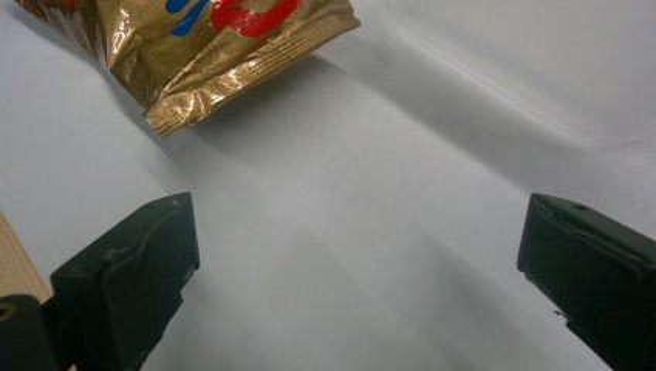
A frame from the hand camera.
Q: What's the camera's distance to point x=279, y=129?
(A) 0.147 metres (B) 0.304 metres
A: A
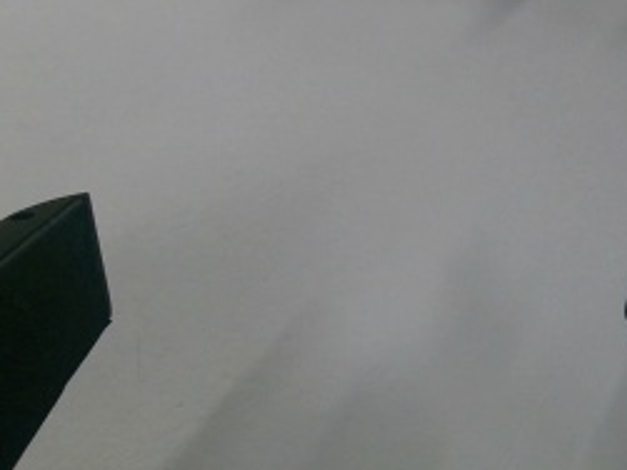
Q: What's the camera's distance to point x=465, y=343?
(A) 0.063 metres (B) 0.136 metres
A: B
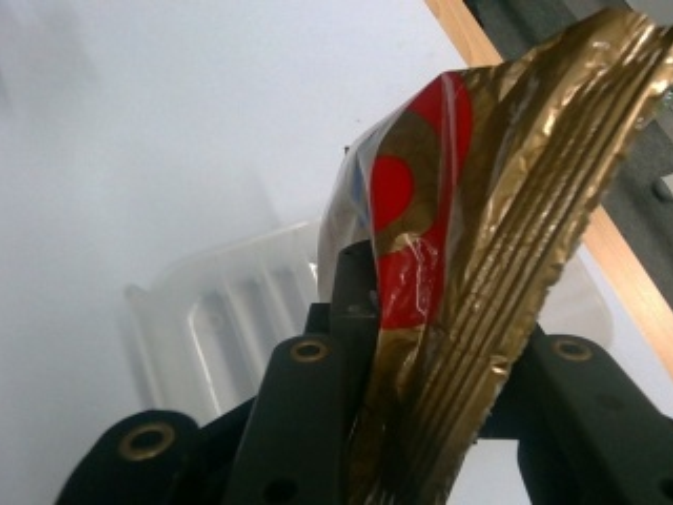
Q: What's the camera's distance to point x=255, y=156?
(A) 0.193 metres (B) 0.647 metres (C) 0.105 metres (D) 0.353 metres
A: D
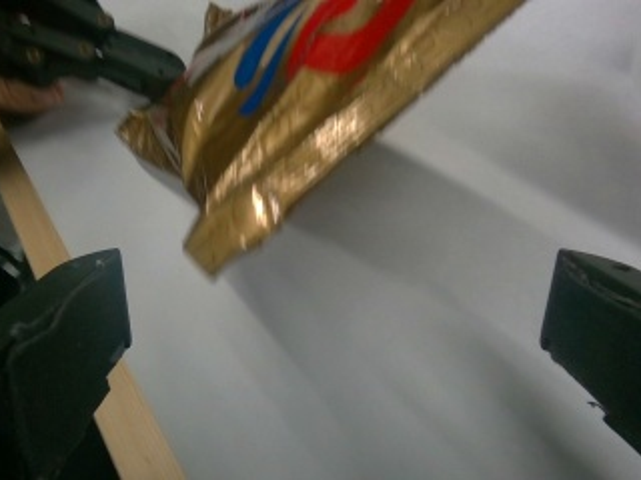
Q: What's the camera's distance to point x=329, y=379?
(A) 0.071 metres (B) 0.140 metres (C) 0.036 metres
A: B
